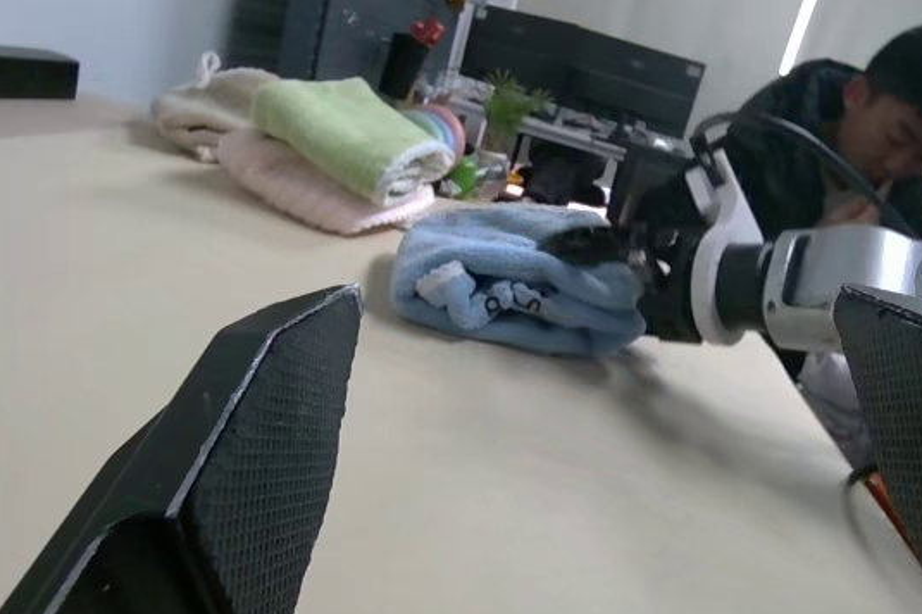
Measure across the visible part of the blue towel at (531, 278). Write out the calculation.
Real span: about 13.8 cm
Edge pixels: (395, 267), (640, 288)
Apparent span = sqrt((640 - 395)^2 + (288 - 267)^2) = 246 px
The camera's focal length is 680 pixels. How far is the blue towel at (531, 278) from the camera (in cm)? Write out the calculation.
Depth = focal length * real span / apparent span = 680 * 13.8 / 246 = 38.1 cm
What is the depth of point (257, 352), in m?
0.071
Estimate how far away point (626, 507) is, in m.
0.258
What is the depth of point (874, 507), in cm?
31.6
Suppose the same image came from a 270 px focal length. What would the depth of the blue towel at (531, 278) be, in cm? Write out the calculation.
Depth = focal length * real span / apparent span = 270 * 13.8 / 246 = 15.1 cm
